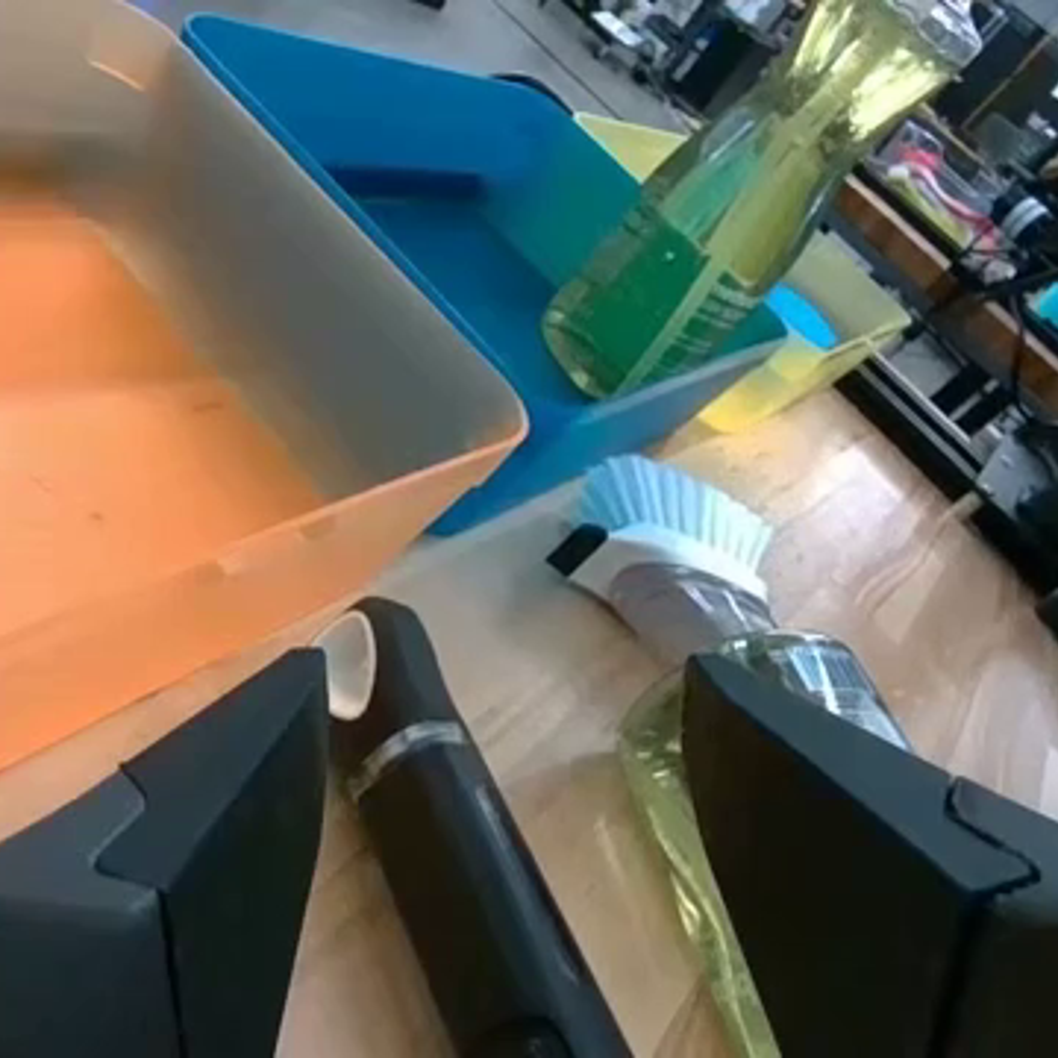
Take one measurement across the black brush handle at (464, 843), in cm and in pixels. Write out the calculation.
Physical size: about 3.0 cm
Edges: (388, 881), (512, 820)
Apparent size = sqrt((512 - 388)^2 + (881 - 820)^2) = 138 px
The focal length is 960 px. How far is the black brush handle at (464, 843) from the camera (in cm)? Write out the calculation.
Distance = focal length * physical size / apparent size = 960 * 3.0 / 138 = 20.9 cm
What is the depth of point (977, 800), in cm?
7.0
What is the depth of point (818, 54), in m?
0.358
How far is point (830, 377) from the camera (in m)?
0.609
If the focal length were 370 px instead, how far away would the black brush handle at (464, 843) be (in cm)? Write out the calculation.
Distance = focal length * physical size / apparent size = 370 * 3.0 / 138 = 8.0 cm
